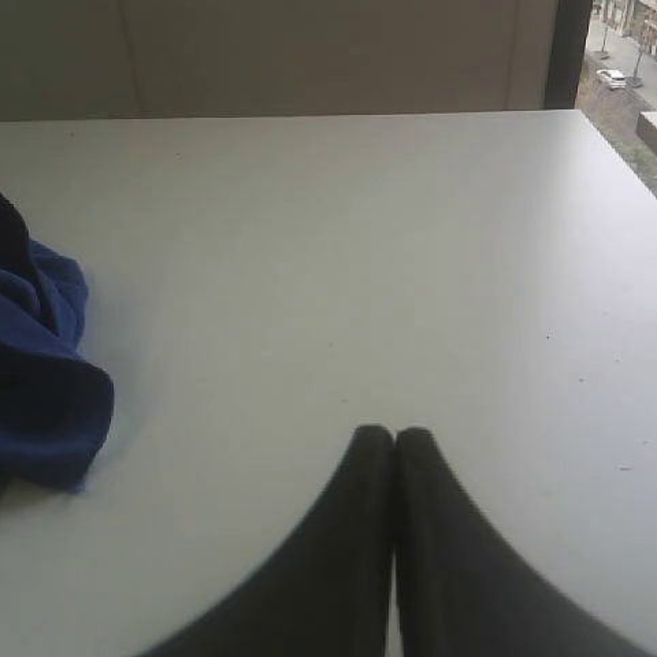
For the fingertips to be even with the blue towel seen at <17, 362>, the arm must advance 0.191 m.
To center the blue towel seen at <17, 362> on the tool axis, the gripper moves 0.173 m left and 0.067 m down.
